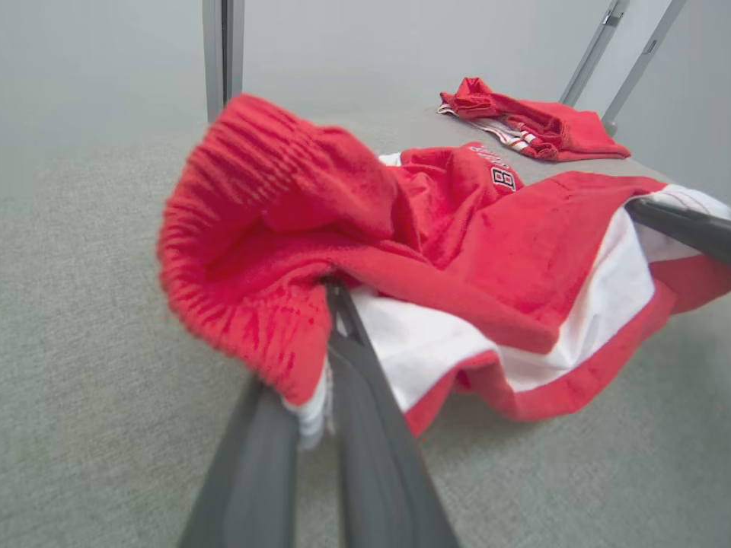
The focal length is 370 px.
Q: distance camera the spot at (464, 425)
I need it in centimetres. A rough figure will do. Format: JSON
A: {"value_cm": 19}
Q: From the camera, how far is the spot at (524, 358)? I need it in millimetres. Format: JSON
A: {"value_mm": 162}
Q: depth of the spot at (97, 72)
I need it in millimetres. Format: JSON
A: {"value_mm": 498}
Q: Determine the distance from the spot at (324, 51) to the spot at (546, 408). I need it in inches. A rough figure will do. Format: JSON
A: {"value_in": 28}
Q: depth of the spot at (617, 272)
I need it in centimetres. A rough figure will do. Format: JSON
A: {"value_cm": 19}
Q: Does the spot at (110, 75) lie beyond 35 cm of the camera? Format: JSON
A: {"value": true}
